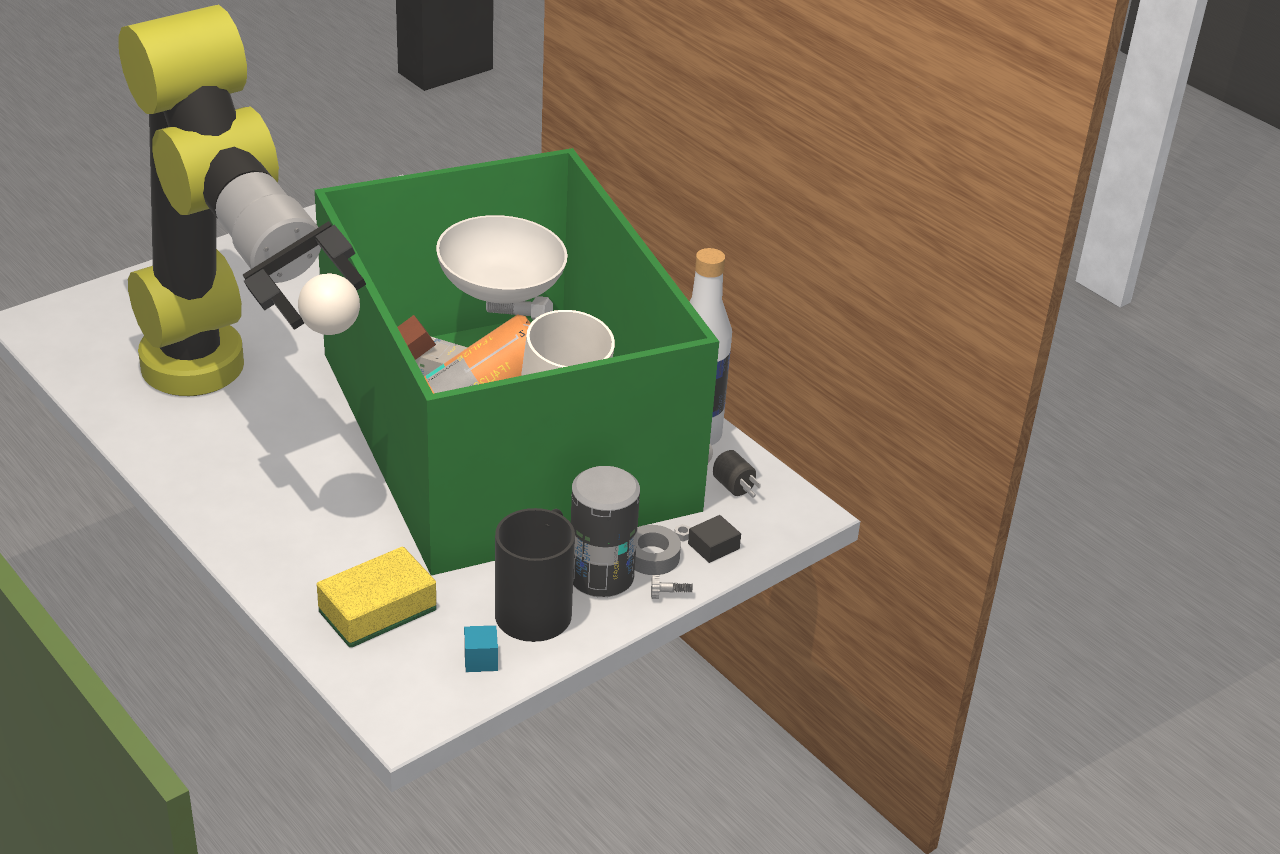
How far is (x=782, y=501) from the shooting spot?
2.008m

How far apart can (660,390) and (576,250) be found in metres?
0.366

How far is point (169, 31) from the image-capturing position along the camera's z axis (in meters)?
1.803

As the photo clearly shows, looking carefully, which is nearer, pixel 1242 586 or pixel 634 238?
pixel 634 238

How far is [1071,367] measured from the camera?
11.361 feet

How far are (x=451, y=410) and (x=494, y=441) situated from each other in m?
0.065

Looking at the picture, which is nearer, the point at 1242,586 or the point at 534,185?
the point at 534,185

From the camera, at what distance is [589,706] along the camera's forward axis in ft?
8.950

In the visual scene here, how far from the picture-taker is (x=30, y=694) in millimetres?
1733

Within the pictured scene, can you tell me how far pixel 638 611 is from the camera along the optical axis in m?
1.863

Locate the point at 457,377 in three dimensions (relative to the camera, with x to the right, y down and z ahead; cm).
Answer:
(-19.4, -5.3, 200.6)

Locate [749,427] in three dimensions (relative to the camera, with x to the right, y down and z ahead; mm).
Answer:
(146, 1, 2508)

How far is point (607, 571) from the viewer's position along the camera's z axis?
6.067 ft

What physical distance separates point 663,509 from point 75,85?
8.613 feet

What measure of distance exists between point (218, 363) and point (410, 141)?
77.80 inches

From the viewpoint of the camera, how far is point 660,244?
2.517m

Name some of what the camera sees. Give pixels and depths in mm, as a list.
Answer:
- mug (531,582): 1774 mm
- charger (735,473): 1989 mm

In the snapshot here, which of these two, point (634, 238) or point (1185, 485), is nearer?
point (634, 238)
